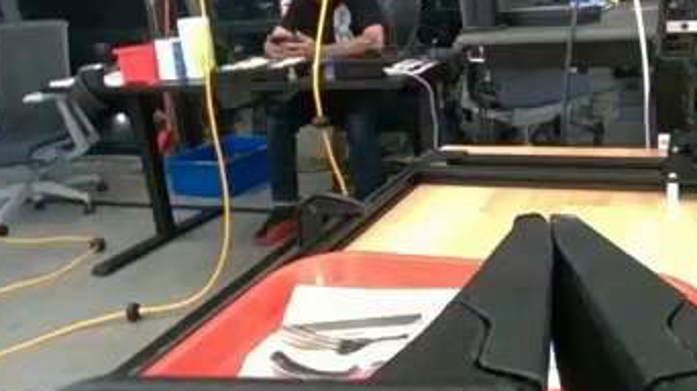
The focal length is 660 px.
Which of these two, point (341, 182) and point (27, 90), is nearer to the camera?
point (341, 182)

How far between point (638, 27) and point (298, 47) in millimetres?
1524

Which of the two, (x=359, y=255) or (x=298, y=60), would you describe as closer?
(x=359, y=255)

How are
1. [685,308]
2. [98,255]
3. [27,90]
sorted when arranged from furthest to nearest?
[27,90] > [98,255] > [685,308]

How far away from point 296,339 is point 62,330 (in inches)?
81.31

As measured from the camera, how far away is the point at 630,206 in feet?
2.19

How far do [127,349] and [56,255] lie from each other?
0.98 m

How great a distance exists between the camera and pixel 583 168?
2.514ft

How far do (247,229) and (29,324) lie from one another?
0.86 metres

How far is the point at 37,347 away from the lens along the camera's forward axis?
2257 millimetres

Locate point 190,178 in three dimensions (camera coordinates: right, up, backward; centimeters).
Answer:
(-72.2, 8.9, -328.9)

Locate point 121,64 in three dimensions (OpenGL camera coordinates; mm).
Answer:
(-754, 450, -2370)

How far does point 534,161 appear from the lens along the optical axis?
81.2 cm

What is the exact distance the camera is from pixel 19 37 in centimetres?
328.3

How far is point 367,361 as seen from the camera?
0.46m

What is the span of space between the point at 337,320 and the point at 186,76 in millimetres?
1958

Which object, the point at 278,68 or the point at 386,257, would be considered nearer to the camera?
the point at 386,257

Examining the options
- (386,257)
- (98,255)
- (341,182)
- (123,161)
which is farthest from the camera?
(123,161)

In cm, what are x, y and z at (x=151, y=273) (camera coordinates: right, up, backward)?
(-71.7, -28.7, -267.4)

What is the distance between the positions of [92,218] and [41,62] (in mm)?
756

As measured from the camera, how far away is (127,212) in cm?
333.5

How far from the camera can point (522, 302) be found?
0.07m

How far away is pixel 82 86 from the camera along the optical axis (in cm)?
245.6
